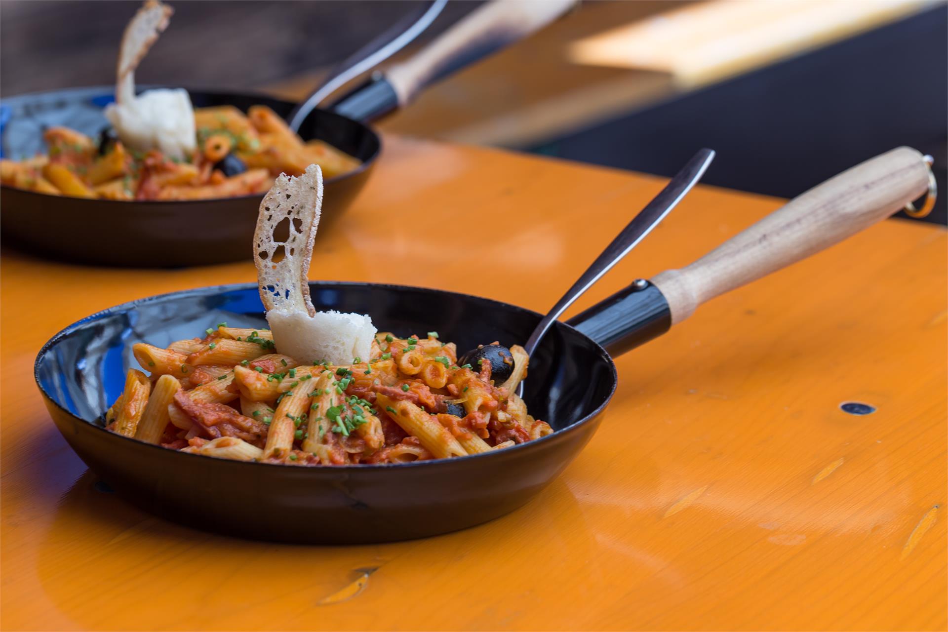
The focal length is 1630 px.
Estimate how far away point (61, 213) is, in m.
0.85
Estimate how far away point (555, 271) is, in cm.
91.8
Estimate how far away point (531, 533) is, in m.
0.63
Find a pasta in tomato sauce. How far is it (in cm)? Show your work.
Location: (318, 403)
Endpoints: (120, 395), (549, 425)
Size in pixels = sqrt((549 - 120)^2 + (425 - 395)^2) = 430 px
Actual size: about 16.8 cm
Depth = focal length * actual size / size in pixels = 1630 * 16.8 / 430 = 63.7 cm
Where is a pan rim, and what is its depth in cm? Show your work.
Location: (318, 469)
Endpoints: (33, 365), (612, 398)
Size in pixels = sqrt((612 - 33)^2 + (398 - 365)^2) = 580 px
Actual size: about 21.6 cm
Depth = focal length * actual size / size in pixels = 1630 * 21.6 / 580 = 60.7 cm
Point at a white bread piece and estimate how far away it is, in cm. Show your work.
Location: (295, 277)
Endpoints: (276, 180), (323, 360)
Size in pixels = sqrt((323 - 276)^2 + (360 - 180)^2) = 186 px
Actual size: about 7.4 cm
Depth = focal length * actual size / size in pixels = 1630 * 7.4 / 186 = 64.8 cm
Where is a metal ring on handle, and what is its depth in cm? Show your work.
Location: (928, 195)
Endpoints: (918, 218), (934, 158)
Size in pixels = sqrt((934 - 918)^2 + (218 - 158)^2) = 62 px
Actual size: about 3.1 cm
Depth = focal length * actual size / size in pixels = 1630 * 3.1 / 62 = 81.5 cm
